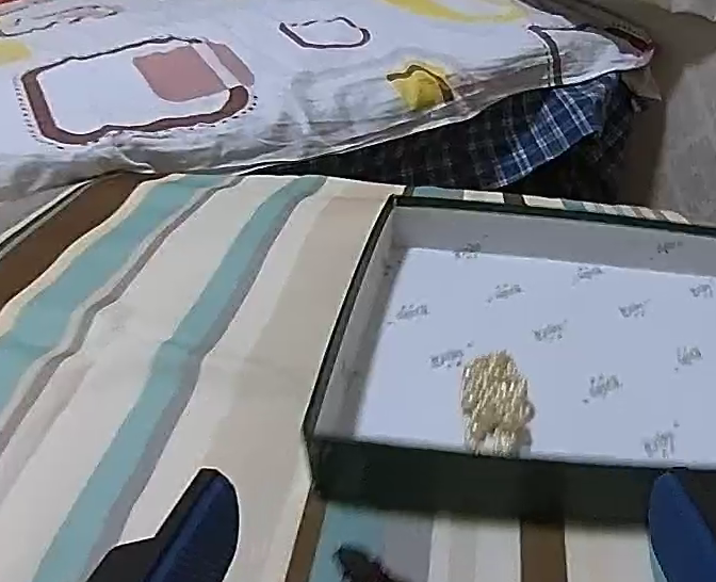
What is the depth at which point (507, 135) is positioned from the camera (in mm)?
894

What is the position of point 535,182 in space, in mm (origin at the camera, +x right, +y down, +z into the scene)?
(253, -157, 912)

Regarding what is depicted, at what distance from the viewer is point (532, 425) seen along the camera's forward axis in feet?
0.897

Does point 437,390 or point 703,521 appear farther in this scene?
point 437,390

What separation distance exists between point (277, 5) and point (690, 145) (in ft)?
2.327

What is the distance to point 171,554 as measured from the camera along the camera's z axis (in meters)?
0.087

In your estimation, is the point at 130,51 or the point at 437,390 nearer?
the point at 437,390

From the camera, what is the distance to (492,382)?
273 millimetres

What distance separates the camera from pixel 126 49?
0.748m

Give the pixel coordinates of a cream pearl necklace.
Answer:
[495, 400]

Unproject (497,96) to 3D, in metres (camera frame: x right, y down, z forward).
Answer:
(0.180, -0.260, 0.833)

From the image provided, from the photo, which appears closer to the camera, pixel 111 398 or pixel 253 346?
pixel 111 398

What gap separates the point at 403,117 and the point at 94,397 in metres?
0.563

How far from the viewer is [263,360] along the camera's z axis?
0.317 m

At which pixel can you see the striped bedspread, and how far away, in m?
(18, 391), 0.293 m

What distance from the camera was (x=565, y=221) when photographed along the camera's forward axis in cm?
38.2

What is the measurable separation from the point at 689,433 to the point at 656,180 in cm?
90.7

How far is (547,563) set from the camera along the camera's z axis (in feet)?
0.700

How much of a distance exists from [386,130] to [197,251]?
15.79 inches
